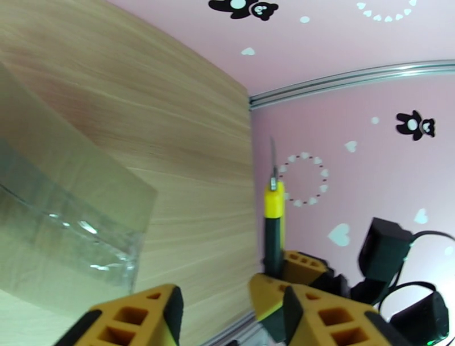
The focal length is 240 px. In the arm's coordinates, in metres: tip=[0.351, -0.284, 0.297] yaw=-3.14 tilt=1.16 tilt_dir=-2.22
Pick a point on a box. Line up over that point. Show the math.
Box: at (57, 227)
Spot straight below the gripper: (109, 269)
Error right in the picture ≈ -0.046 m
Error up in the picture ≈ 0.025 m
Picture right, in the arm's axes = (cos(yaw), sin(yaw)) = (cos(-3.14), sin(-3.14)) = (-1.000, -0.002)
Picture up, in the arm's axes = (-sin(yaw), cos(yaw)) = (0.002, -1.000)
Move = error right * picture right + error up * picture up = -0.046 * (-1.000, -0.002) + 0.025 * (0.002, -1.000) = (0.046, -0.025) m
Goal = tip + move = (0.351, -0.284) + (0.046, -0.025) = (0.397, -0.309) m
Length of the move = sqrt(0.046^2 + (-0.025)^2) = 0.052 m
Lined up to begin with (within 0.02 m)? 0.052 >= 0.02, so no
